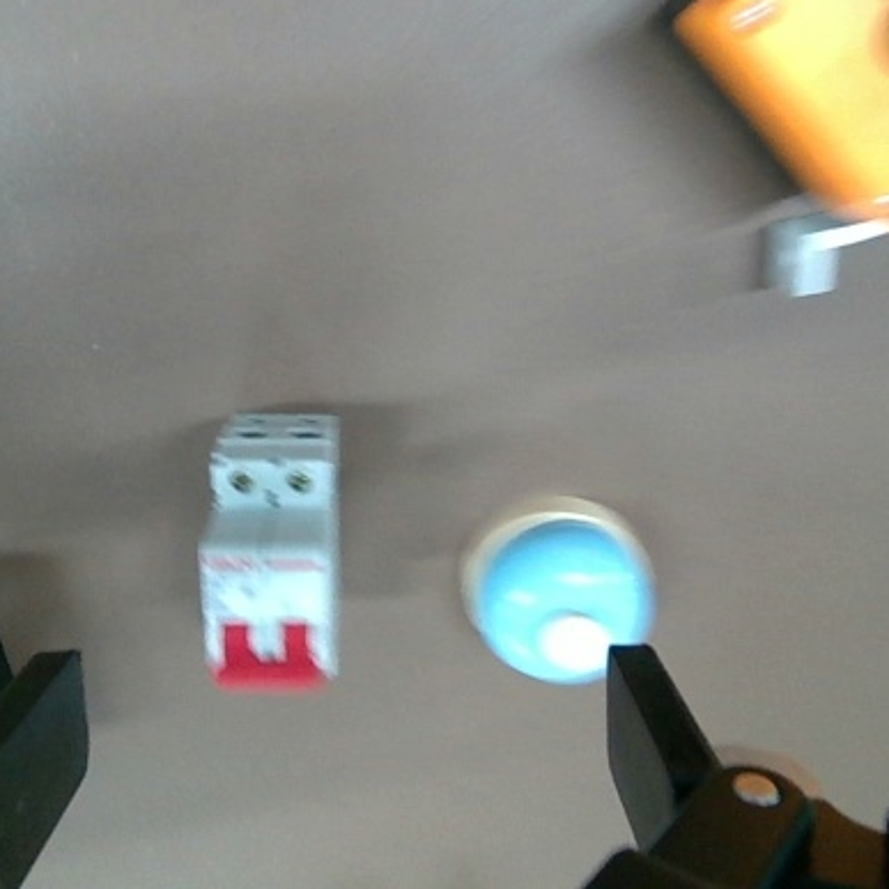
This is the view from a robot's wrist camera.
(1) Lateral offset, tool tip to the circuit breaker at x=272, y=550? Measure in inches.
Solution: 1.0in to the left.
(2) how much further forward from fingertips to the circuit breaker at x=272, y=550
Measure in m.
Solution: Around 0.088m forward.
